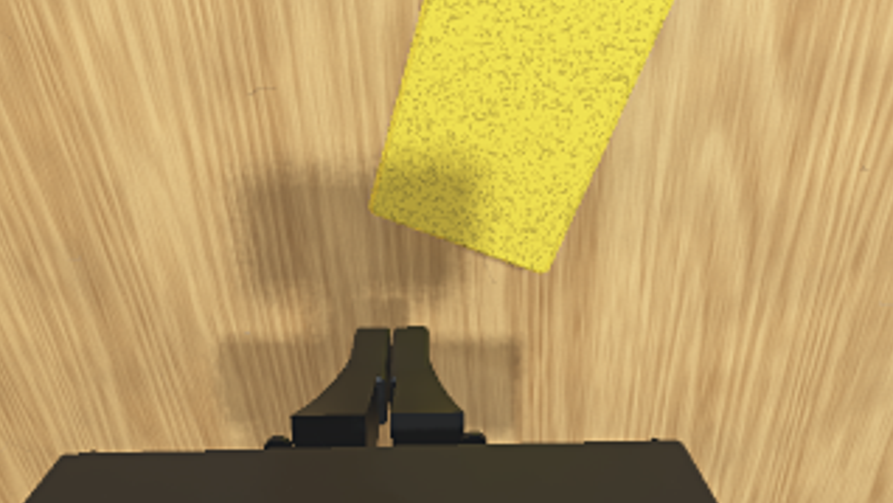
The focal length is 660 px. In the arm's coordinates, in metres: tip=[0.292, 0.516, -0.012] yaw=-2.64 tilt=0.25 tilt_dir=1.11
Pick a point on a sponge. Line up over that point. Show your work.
Sponge: pixel (515, 80)
Spot straight below the gripper: (449, 208)
Gap right in the image ≈ 0.024 m
Gap up in the image ≈ 0.056 m
Image right, in the arm's axes = (cos(yaw), sin(yaw)) = (cos(-2.64), sin(-2.64)) = (-0.877, -0.481)
Image up, in the arm's axes = (-sin(yaw), cos(yaw)) = (0.481, -0.877)
Move = gap right × image right + gap up × image up = 0.024 × (-0.877, -0.481) + 0.056 × (0.481, -0.877) = (0.006, -0.061) m
Goal = tip + move = (0.292, 0.516) + (0.006, -0.061) = (0.298, 0.455) m
Length of the move = √(0.006² + (-0.061)²) = 0.061 m
Already lined up (within 0.02 m)? 0.061 ≥ 0.02, so no
